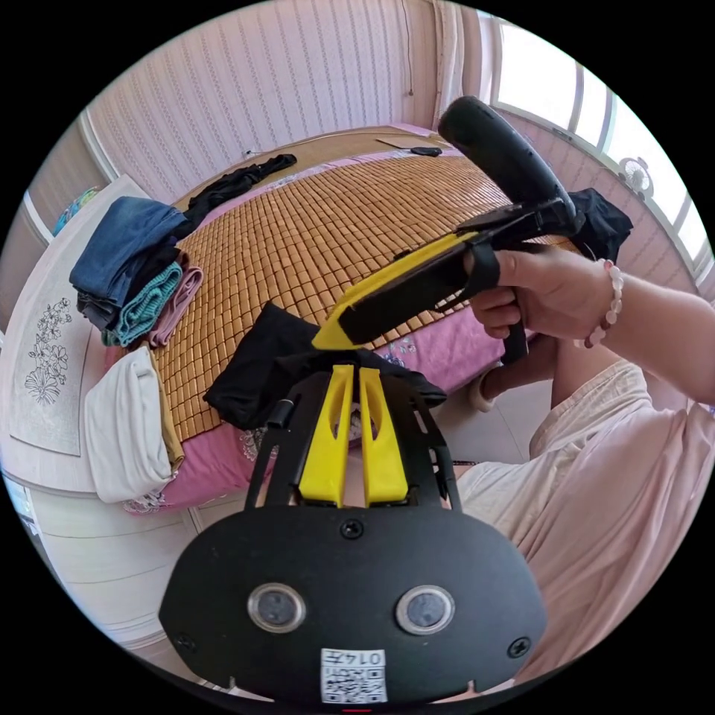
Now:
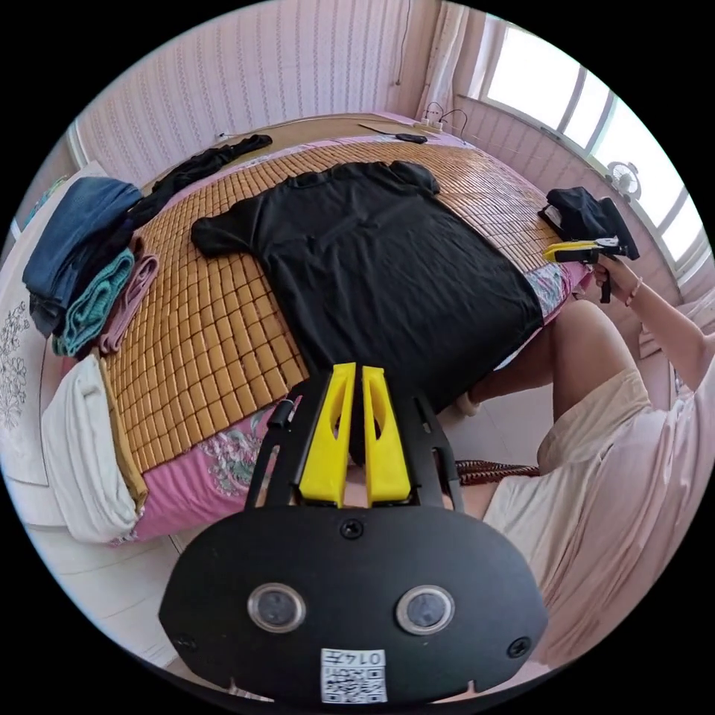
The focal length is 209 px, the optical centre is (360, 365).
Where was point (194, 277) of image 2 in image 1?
[235, 288]
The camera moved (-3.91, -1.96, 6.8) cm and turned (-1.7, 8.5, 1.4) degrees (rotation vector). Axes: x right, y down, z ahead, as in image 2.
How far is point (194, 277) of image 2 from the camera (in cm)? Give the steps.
Match in image 1: (235, 288)
Lens distortion: too large to triangulate
Depth by eye ≈ 34.8 cm
